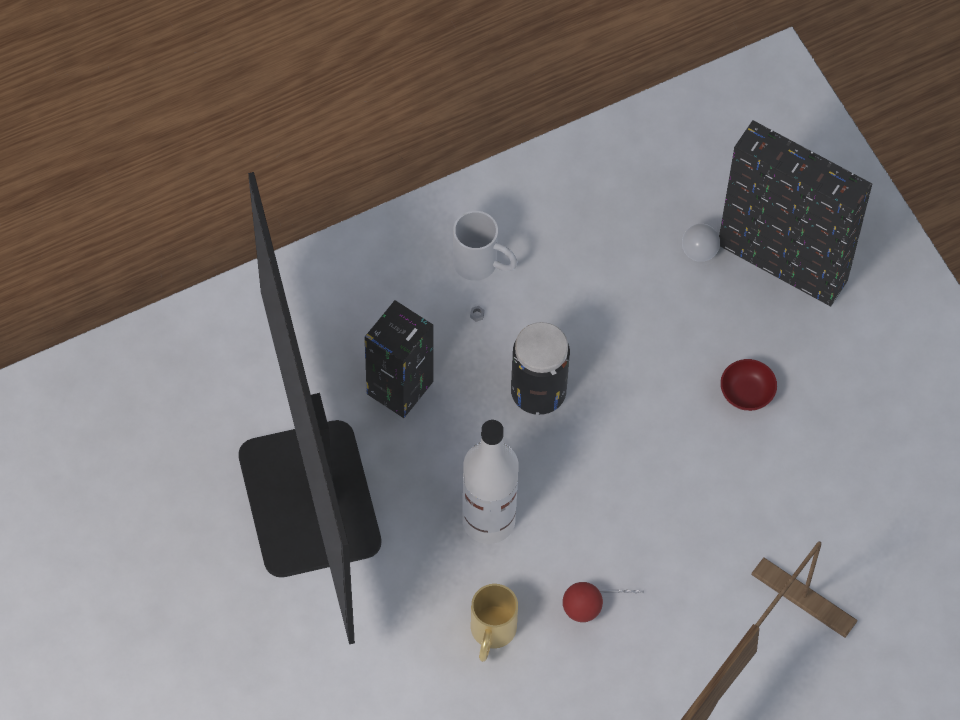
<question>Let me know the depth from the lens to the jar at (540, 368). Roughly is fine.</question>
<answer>It's 441 cm away.</answer>
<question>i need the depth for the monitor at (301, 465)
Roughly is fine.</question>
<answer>449 cm from the camera.</answer>
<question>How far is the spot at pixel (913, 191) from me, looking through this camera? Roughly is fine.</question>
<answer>It's roughly 541 cm from the lens.</answer>
